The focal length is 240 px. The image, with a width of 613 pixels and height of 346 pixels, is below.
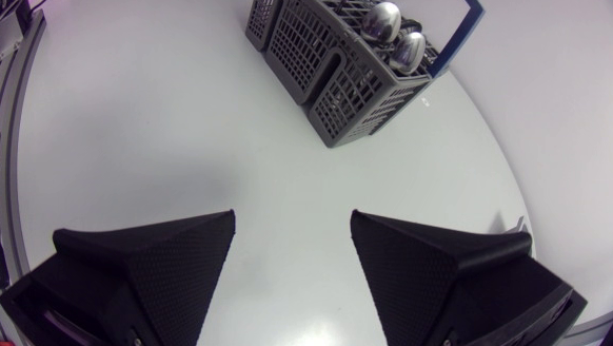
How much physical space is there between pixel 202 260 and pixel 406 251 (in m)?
0.071

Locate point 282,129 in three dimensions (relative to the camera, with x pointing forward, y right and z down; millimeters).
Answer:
(253, -25, -47)

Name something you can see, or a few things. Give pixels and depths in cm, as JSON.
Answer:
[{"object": "basket", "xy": [327, 62], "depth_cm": 21.0}]

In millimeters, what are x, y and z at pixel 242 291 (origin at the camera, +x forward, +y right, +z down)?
(178, -52, 100)

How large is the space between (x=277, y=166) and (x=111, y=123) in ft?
0.596

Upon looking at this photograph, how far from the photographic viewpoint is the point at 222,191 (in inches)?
8.03

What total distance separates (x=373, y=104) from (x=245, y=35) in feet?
0.731

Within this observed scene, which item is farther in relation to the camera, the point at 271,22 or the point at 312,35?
the point at 271,22

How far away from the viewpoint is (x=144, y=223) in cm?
16.6

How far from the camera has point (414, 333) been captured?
60mm

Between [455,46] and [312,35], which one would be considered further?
[312,35]

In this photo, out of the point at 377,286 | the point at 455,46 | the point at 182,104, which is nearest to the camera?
the point at 377,286

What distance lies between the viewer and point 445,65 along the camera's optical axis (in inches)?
6.91

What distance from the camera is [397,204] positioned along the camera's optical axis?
0.274 m

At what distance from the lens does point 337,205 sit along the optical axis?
243 millimetres

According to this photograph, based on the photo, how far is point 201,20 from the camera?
276 millimetres

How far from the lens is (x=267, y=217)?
0.211 meters

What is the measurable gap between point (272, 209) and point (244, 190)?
0.099 ft
